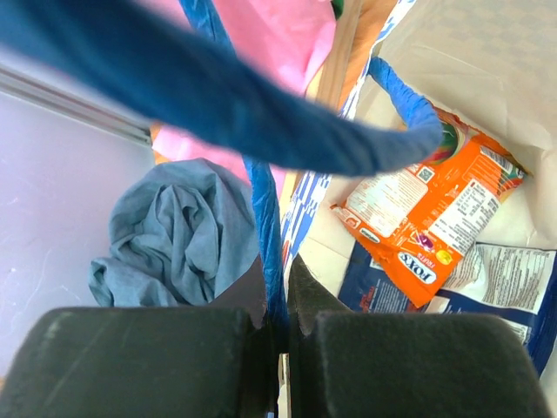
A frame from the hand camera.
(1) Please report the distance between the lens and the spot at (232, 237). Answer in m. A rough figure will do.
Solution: 0.43 m, roughly.
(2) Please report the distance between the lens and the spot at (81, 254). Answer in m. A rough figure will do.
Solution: 0.53 m, roughly.
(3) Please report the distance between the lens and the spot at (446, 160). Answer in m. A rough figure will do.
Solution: 0.30 m, roughly.
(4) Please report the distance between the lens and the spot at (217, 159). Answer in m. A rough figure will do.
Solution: 0.54 m, roughly.
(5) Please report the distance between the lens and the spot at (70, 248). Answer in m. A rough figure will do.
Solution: 0.52 m, roughly.
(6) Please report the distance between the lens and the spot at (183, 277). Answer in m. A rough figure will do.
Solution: 0.44 m, roughly.
